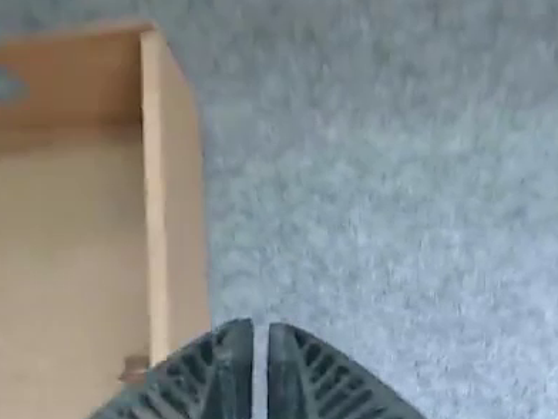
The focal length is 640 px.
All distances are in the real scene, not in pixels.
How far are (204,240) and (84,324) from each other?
0.065m

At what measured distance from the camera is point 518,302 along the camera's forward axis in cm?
25.6

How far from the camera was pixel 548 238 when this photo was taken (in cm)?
26.0

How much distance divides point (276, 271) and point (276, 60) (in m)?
0.102

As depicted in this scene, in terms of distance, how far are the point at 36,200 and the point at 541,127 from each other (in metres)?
0.234

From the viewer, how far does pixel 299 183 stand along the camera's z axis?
0.947ft

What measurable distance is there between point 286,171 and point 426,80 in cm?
7.6

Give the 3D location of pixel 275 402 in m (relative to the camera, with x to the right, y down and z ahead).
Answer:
(-0.001, 0.036, 0.119)

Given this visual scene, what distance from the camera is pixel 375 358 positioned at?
26.2 centimetres

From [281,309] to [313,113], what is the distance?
0.300 ft

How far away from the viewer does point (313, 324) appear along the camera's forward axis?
0.888 feet

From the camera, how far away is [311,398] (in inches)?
4.14

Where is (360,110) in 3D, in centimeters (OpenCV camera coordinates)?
(3.7, -4.5, 29.3)

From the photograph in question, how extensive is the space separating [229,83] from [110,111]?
57mm

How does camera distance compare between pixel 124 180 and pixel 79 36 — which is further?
pixel 124 180

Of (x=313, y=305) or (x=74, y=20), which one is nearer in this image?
(x=313, y=305)

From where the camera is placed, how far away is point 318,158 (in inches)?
11.42

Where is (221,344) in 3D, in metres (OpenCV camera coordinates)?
(-0.011, 0.025, 0.120)

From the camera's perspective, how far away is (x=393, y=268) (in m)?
0.269

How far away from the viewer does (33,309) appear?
300 mm

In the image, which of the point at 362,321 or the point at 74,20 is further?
the point at 74,20
